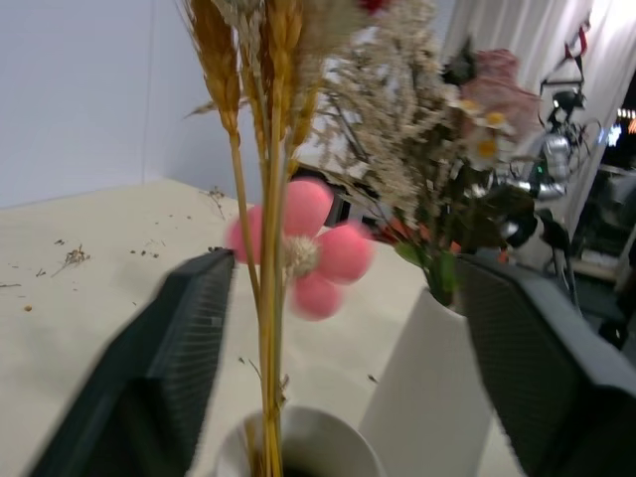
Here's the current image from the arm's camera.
i need the depth for point (91, 259)
I need it in inches. Tell me briefly. -> The camera's distance to point (91, 259) comes out to 19.4 in.
Point (25, 287) from point (147, 129), distance in inches? Answer in a sentence. -> In the real scene, point (25, 287) and point (147, 129) are separated by 18.9 in, point to point.
Taking 12 in as the threshold, is point (57, 265) beyond it from the camera? (Y/N) -> Y
Quick one: depth of point (109, 275) in inches? Answer in a sentence. -> Relative to the camera, point (109, 275) sits at a depth of 18.4 in.
What's the z-distance of point (86, 278) from the camera in inches? Tell me briefly. -> The range from the camera to point (86, 278) is 17.8 in.
From point (535, 303), how far is point (91, 259) in inches? Answer in a sentence. -> In the real scene, point (535, 303) and point (91, 259) are separated by 21.0 in, point to point.
is point (535, 303) further away than 4 in from cam
(Y/N) -> N
whether point (25, 287) is farther from the viewer than point (147, 129)
(Y/N) -> N
